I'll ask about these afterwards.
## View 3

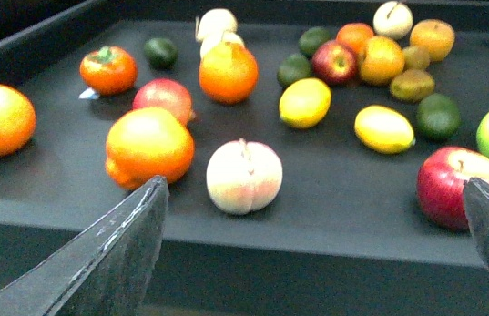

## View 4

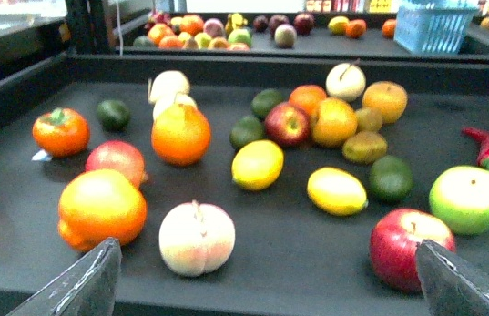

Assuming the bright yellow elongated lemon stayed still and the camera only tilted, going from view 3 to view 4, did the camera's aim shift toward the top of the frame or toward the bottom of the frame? toward the top of the frame
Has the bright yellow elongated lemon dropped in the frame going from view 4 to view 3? no
